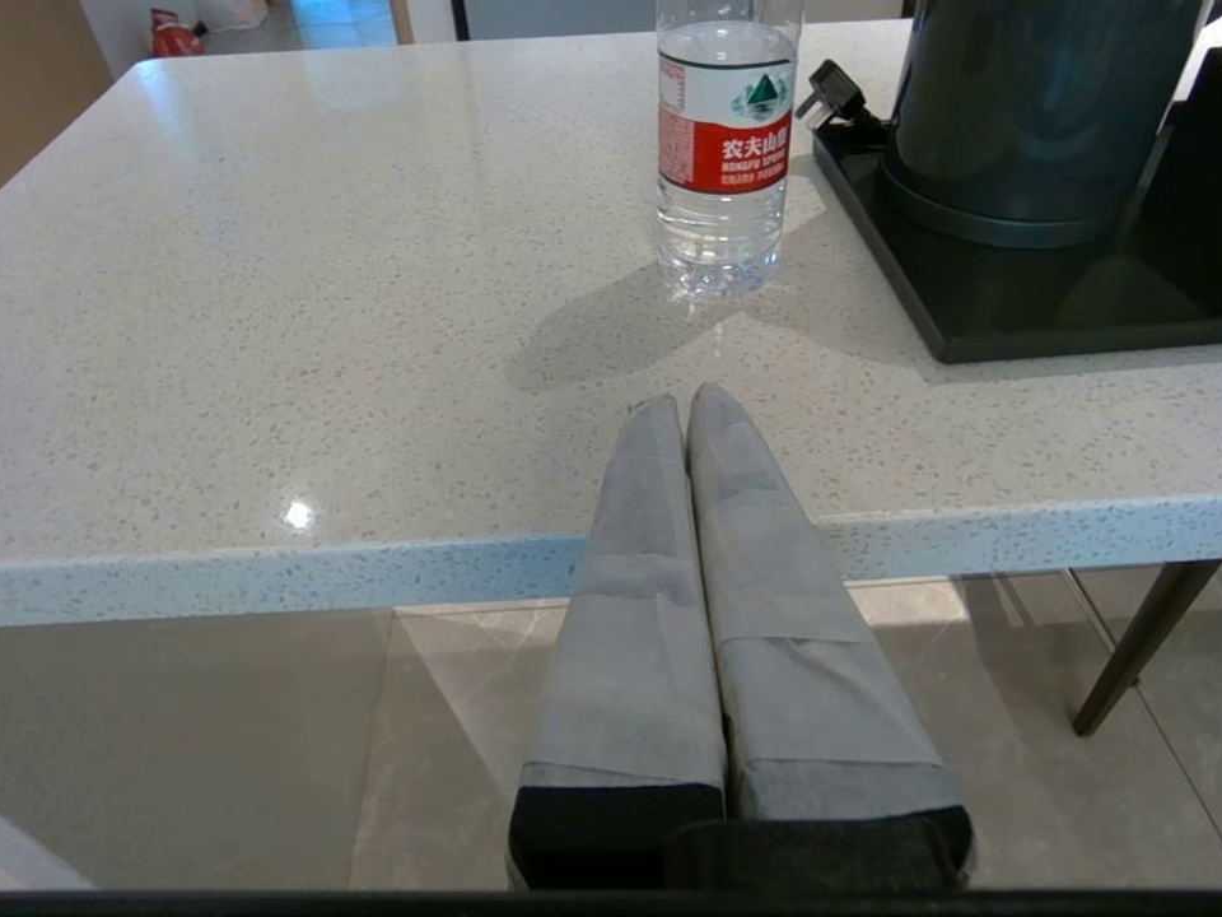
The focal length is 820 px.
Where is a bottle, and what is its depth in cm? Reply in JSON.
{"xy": [727, 40], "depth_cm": 31.1}
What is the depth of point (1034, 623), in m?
1.283
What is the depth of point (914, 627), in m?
1.300
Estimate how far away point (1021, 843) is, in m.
1.065
